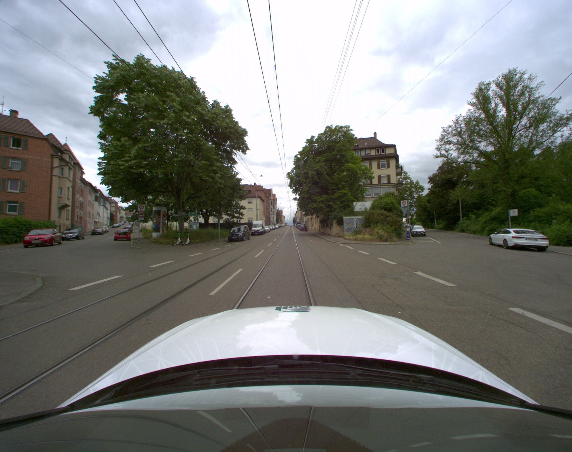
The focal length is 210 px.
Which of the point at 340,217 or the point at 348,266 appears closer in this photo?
the point at 348,266

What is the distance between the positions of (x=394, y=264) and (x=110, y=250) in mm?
18987

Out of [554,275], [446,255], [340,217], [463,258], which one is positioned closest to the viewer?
[554,275]

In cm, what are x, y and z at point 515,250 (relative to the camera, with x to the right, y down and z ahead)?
(1408, 159, 1338)

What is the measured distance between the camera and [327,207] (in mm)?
31630

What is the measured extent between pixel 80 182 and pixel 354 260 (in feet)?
199

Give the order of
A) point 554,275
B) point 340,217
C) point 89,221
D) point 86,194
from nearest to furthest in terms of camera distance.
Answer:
1. point 554,275
2. point 340,217
3. point 86,194
4. point 89,221

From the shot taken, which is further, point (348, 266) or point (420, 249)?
point (420, 249)

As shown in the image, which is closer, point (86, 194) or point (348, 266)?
point (348, 266)

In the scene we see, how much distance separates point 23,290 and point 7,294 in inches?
18.7

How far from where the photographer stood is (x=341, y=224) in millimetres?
28566

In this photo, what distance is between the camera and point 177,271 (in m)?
7.57

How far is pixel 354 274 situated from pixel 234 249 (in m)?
9.86

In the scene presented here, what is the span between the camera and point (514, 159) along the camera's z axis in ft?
76.9

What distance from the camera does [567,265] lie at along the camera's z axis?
8.46 meters

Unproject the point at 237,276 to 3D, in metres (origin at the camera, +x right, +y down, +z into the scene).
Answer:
(-1.64, 1.59, 6.66)

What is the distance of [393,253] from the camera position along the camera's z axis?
11.6 metres

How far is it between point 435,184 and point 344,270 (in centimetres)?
5622

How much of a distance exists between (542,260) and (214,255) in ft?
51.1

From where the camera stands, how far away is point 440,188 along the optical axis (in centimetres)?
5588

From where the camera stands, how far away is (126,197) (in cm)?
1901

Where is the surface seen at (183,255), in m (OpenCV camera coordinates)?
(-5.94, 1.69, 11.93)

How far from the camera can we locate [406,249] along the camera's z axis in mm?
13750
